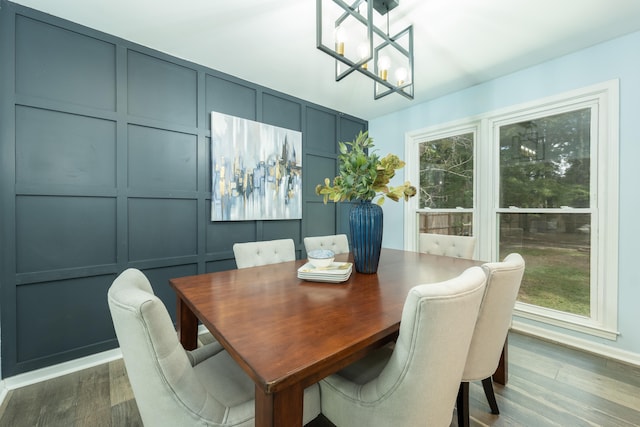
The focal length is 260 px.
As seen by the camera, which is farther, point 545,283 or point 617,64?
point 545,283

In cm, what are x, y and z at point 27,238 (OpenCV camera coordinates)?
(-202, 17, 180)

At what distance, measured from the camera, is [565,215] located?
94.4 inches

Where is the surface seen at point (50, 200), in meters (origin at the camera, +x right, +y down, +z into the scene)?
(-1.93, -0.09, 1.87)

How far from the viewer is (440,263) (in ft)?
6.07

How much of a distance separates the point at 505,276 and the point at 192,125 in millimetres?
2654

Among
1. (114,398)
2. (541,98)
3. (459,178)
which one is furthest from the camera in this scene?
(459,178)

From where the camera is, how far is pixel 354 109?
3607 mm

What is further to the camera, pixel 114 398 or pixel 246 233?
pixel 246 233

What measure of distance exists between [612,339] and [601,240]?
0.79m

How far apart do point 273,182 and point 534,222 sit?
8.85 feet

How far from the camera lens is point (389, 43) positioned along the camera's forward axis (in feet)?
5.83

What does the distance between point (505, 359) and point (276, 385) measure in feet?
6.20

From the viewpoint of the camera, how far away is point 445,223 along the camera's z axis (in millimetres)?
3248

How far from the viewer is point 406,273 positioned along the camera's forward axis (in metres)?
1.58

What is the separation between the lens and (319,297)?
1150 mm

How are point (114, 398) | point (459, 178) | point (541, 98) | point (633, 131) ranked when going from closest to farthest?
1. point (114, 398)
2. point (633, 131)
3. point (541, 98)
4. point (459, 178)

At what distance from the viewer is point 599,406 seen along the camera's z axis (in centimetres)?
156

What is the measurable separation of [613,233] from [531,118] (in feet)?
3.99

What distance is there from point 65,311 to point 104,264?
15.4 inches

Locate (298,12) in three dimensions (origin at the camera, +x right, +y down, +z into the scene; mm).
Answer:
(-150, -1406, 1830)

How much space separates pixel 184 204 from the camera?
8.02 ft
